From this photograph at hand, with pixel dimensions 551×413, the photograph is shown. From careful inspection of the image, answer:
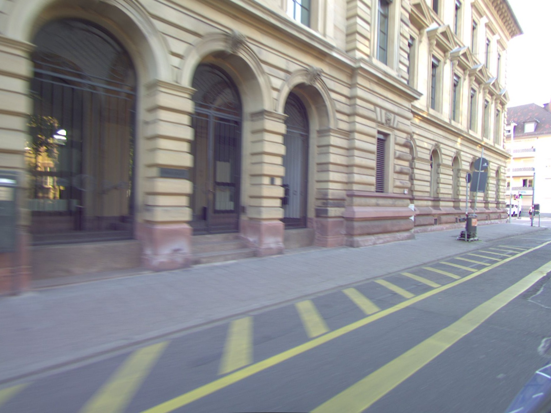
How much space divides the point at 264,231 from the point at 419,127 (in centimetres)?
1145

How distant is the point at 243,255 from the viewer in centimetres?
828

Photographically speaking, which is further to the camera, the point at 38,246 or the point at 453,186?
the point at 453,186

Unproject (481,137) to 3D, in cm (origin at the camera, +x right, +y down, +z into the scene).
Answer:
(1373, -446, 2287)

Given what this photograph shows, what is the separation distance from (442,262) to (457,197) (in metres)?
14.1

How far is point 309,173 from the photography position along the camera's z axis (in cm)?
1107

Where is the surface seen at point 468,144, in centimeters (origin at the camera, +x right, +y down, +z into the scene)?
(1233, -386, 2194)

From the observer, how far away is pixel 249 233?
8857 millimetres

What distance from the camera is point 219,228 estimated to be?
31.8 ft

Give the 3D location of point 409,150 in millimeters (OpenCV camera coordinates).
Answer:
(5438, -2182, 13898)

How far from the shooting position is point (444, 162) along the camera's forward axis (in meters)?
19.1

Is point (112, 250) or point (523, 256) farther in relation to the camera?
point (523, 256)

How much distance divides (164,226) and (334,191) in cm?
571

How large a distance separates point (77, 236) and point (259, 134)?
4697 millimetres

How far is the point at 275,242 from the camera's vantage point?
29.1ft

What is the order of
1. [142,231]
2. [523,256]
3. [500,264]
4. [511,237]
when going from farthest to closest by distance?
[511,237]
[523,256]
[500,264]
[142,231]

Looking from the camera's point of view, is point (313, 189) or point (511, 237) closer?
point (313, 189)

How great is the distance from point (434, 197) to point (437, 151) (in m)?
2.75

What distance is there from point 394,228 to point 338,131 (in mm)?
4340

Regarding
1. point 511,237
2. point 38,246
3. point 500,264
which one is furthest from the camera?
point 511,237

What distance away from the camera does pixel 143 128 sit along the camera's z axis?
689 centimetres

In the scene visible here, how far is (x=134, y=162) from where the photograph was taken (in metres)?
7.05

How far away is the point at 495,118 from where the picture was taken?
27227 mm
